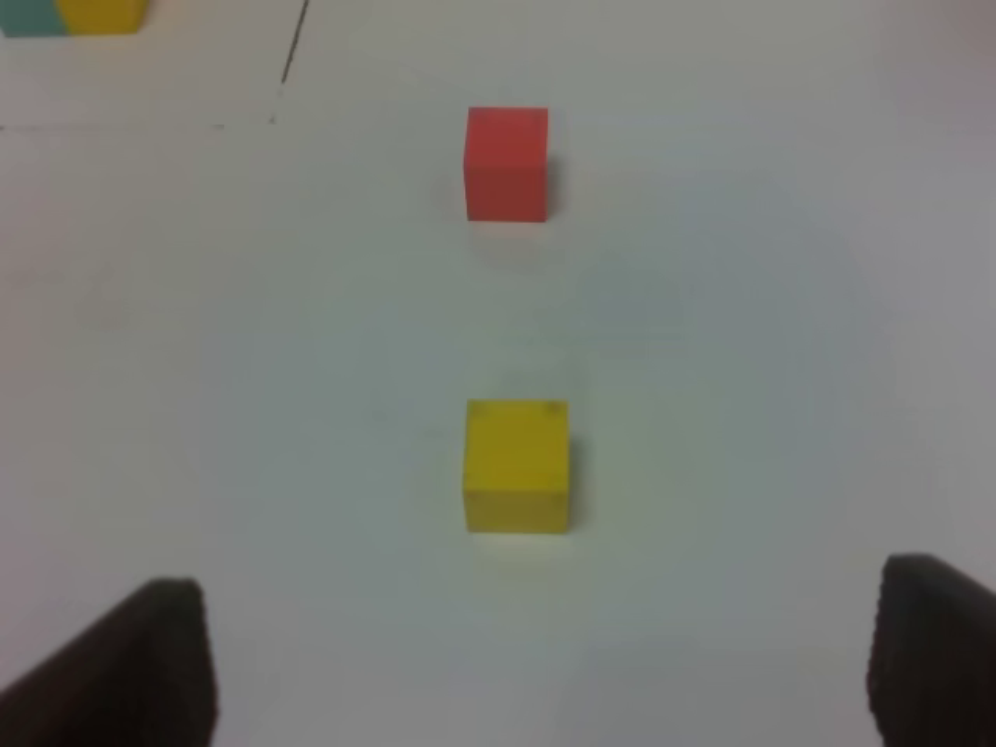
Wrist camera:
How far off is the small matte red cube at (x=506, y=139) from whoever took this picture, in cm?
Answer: 45.5
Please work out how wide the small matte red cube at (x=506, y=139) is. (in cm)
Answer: 3.9
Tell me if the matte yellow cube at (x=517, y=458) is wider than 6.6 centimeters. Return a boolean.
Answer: False
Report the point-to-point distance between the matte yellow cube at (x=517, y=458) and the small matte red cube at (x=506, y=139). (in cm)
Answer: 17.6
